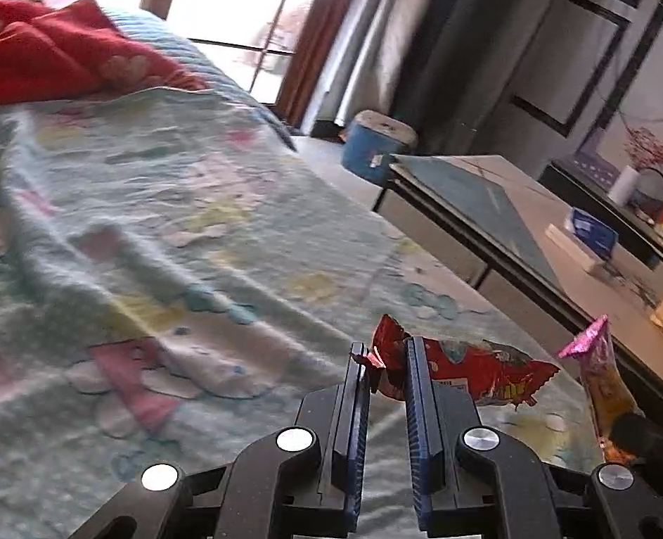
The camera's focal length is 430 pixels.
Between the pale blue cartoon-print sheet at pixel (x=66, y=265) and the red snack wrapper at pixel (x=481, y=370), the object deeper in the scene is the pale blue cartoon-print sheet.
Between the pink wrapper at pixel (x=597, y=362) and pixel (x=601, y=293), the object deeper in the scene is pixel (x=601, y=293).
Between pixel (x=239, y=386) and pixel (x=447, y=530), the object deeper in the scene is pixel (x=239, y=386).
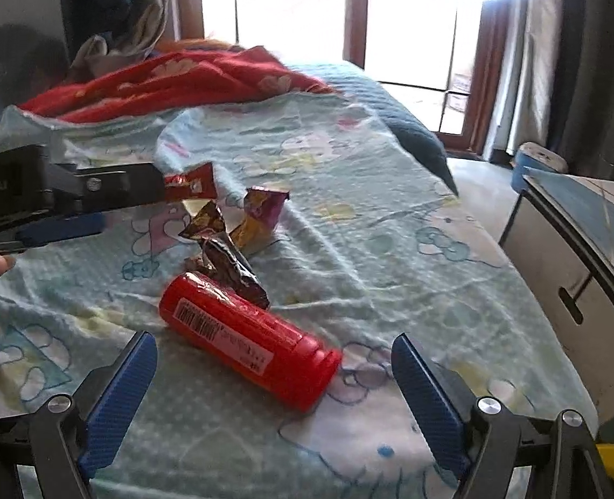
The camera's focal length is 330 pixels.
Between pixel (x=132, y=100) and the bottle at pixel (x=250, y=347), the object deeper in the scene is pixel (x=132, y=100).
Between pixel (x=189, y=168) and pixel (x=405, y=11), the object deeper in the scene is pixel (x=405, y=11).
Between pixel (x=42, y=19) and pixel (x=28, y=149), the object deeper in the scene is pixel (x=42, y=19).
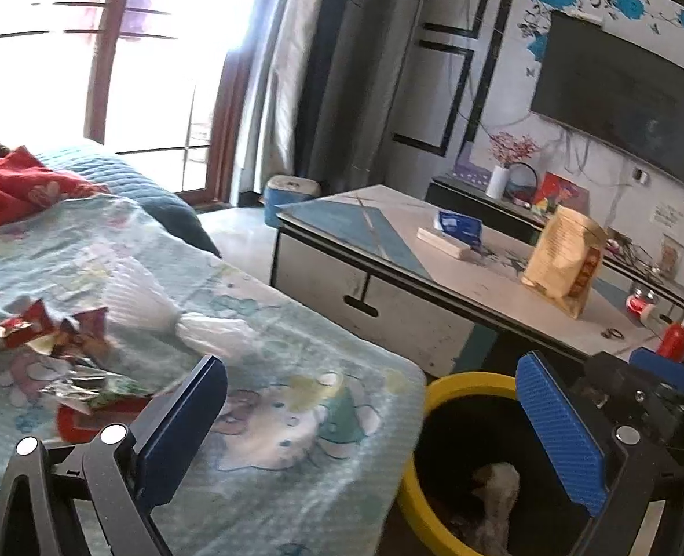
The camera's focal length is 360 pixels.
Between the light blue bedsheet at pixel (x=274, y=375) and the TV at pixel (x=628, y=97), the object deeper in the scene is the TV.
Between the low coffee table at pixel (x=483, y=289) and pixel (x=95, y=50), the object deeper in the scene is pixel (x=95, y=50).
Between the yellow-rimmed bin at pixel (x=442, y=384) and pixel (x=636, y=131), the object deeper in the scene is pixel (x=636, y=131).
